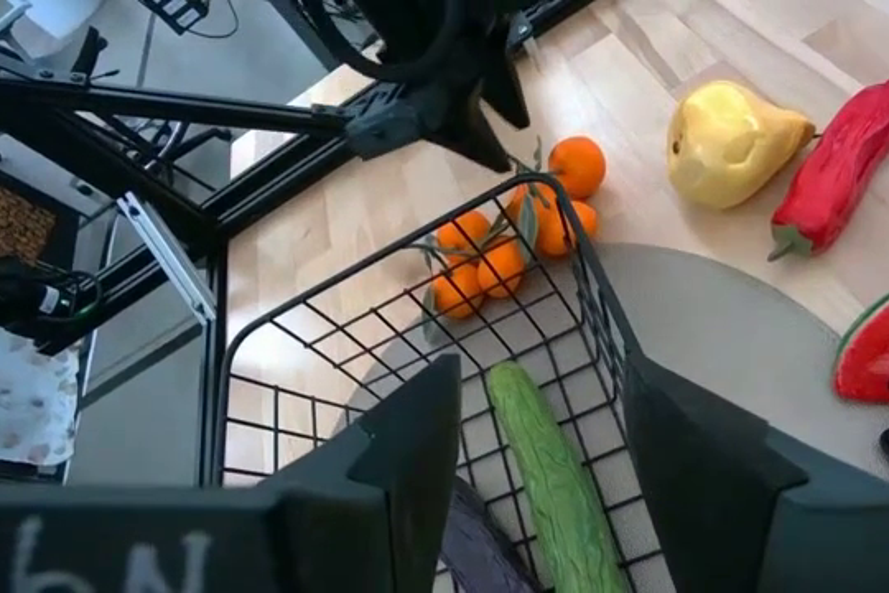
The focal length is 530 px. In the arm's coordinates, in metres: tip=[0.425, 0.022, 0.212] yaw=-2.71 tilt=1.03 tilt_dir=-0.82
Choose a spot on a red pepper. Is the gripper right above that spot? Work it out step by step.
Red pepper: pixel (865, 130)
Where the gripper would land: (702, 541)
Gap right in the image ~ 0.146 m
Gap up in the image ~ 0.212 m
Image right, in the arm's axes = (cos(yaw), sin(yaw)) = (cos(-2.71), sin(-2.71)) = (-0.908, -0.418)
Image up, in the arm's axes = (-sin(yaw), cos(yaw)) = (0.418, -0.908)
Move = gap right * image right + gap up * image up = 0.146 * (-0.908, -0.418) + 0.212 * (0.418, -0.908) = (-0.044, -0.254) m
Goal = tip + move = (0.425, 0.022) + (-0.044, -0.254) = (0.381, -0.232) m
Length of the move = sqrt((-0.044)**2 + (-0.254)**2) = 0.258 m
Lined up (within 0.02 m)? 0.258 >= 0.02, so no
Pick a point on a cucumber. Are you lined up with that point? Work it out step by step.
Cucumber: pixel (577, 544)
Where the gripper would land: (702, 541)
Gap right in the image ~ -0.059 m
Gap up in the image ~ -0.001 m
Image right, in the arm's axes = (cos(yaw), sin(yaw)) = (cos(-2.71), sin(-2.71)) = (-0.908, -0.418)
Image up, in the arm's axes = (-sin(yaw), cos(yaw)) = (0.418, -0.908)
Move = gap right * image right + gap up * image up = -0.059 * (-0.908, -0.418) + (-0.001) * (0.418, -0.908) = (0.053, 0.026) m
Goal = tip + move = (0.425, 0.022) + (0.053, 0.026) = (0.478, 0.048) m
Length of the move = sqrt(0.053**2 + 0.026**2) = 0.059 m
Lined up (within 0.02 m)? 0.059 >= 0.02, so no
